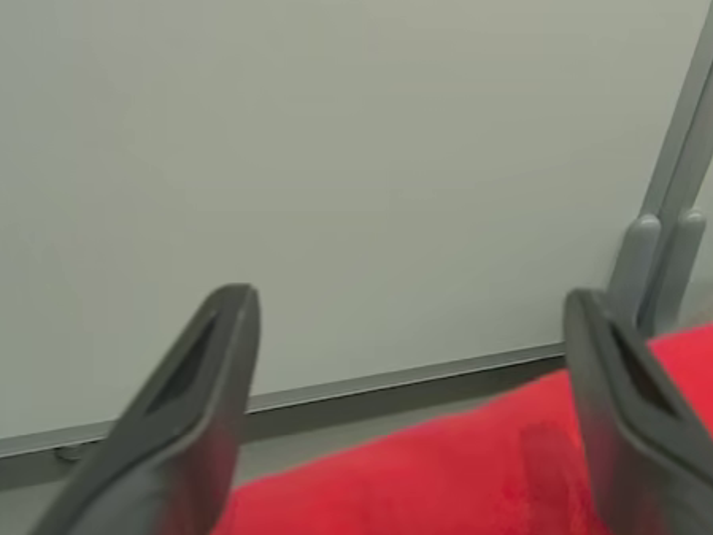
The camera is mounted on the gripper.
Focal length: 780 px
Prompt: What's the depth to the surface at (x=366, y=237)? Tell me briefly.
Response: 66.8 cm or so.

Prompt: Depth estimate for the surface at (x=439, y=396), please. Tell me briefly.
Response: Roughly 85.5 cm.

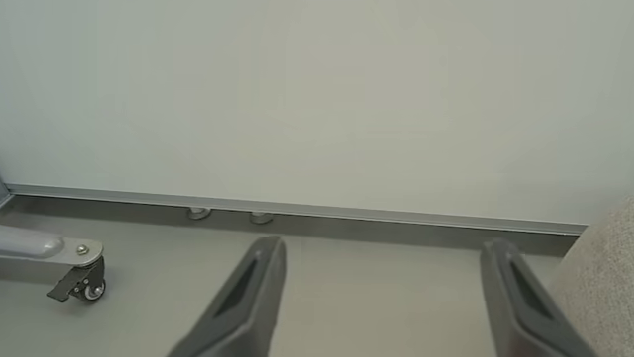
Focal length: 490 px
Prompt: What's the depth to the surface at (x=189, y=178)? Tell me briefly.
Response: 71.6 cm or so.

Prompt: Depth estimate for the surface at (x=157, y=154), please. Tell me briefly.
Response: Roughly 70.0 cm.

